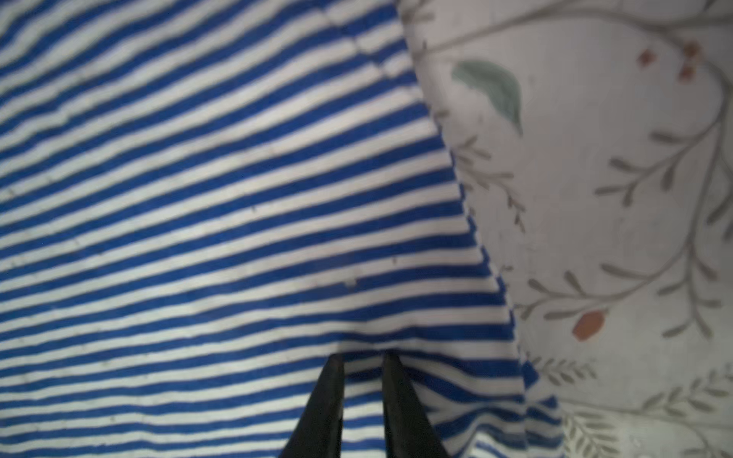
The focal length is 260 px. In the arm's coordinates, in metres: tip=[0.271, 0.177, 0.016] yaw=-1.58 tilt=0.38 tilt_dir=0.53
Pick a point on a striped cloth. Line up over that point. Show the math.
Striped cloth: at (238, 229)
Going straight down, the gripper lands at: (363, 363)
Offset right in the picture: about -0.043 m
Offset up in the picture: about 0.049 m
Picture right, in the arm's axes = (cos(yaw), sin(yaw)) = (cos(-1.58), sin(-1.58)) = (-0.009, -1.000)
Picture up, in the arm's axes = (-sin(yaw), cos(yaw)) = (1.000, -0.009)
Move = offset right * picture right + offset up * picture up = -0.043 * (-0.009, -1.000) + 0.049 * (1.000, -0.009) = (0.049, 0.043) m
Target = tip + move = (0.271, 0.177) + (0.049, 0.043) = (0.320, 0.220) m
Distance to move = sqrt(0.049^2 + 0.043^2) = 0.065 m
Lined up already (within 0.02 m)? 0.065 >= 0.02, so no
